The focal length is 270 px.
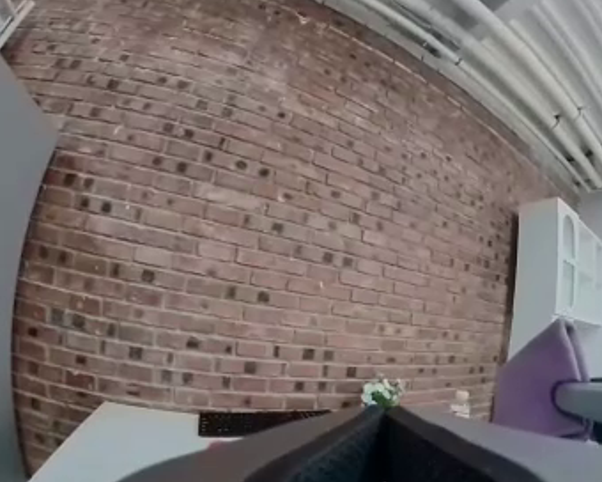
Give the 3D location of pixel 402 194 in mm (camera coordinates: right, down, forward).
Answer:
(432, -215, 1109)

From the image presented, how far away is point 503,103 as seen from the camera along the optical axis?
128.6cm

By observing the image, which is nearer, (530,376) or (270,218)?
(530,376)

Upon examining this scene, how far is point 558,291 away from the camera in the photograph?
929 millimetres

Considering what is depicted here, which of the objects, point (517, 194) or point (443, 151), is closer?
point (443, 151)

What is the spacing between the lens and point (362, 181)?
106.0cm

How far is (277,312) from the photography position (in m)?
0.898

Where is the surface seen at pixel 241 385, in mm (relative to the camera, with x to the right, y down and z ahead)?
(-215, 462, 827)

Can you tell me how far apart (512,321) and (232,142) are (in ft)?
5.280

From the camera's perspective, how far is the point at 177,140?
2.943 feet

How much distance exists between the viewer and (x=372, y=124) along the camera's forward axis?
1.118 metres

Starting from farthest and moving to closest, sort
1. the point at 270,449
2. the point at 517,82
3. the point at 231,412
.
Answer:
1. the point at 517,82
2. the point at 231,412
3. the point at 270,449

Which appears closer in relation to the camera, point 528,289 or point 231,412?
point 231,412

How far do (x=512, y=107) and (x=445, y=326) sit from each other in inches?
57.63

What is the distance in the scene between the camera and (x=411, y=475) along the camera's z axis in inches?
2.65

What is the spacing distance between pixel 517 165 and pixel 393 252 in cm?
129.6

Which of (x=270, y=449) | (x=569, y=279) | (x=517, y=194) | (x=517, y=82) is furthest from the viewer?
(x=517, y=194)

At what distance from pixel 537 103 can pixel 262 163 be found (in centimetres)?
164.0

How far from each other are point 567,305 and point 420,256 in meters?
0.952

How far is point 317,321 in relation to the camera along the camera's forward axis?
3.041 feet

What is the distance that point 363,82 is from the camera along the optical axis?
1.143 meters

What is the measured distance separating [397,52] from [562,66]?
47.56 inches

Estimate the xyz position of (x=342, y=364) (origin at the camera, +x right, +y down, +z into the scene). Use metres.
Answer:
(0.138, 0.457, 0.923)
